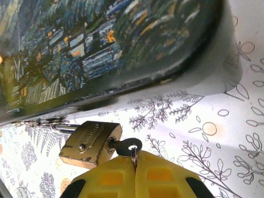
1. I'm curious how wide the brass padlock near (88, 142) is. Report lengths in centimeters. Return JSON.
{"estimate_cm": 2.6}
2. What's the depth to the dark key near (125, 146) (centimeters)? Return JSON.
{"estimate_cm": 8.6}
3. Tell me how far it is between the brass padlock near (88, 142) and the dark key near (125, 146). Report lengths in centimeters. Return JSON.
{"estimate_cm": 2.0}
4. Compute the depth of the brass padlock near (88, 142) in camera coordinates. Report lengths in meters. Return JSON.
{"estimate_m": 0.083}
